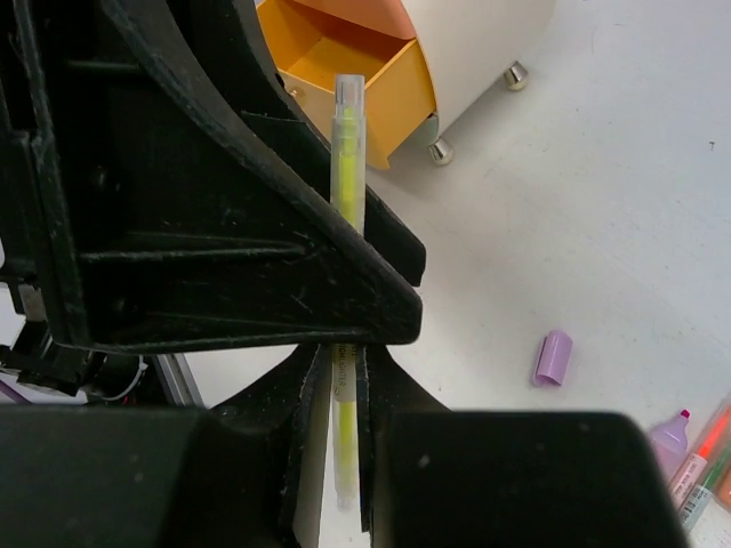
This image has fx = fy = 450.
Does the purple cap stretch wider than 1 centimeter? Write 1 for yes and 0 for no.
=> 1
What's your best estimate of how long the purple cap is (cm)? No need to be exact.
=> 4 centimeters
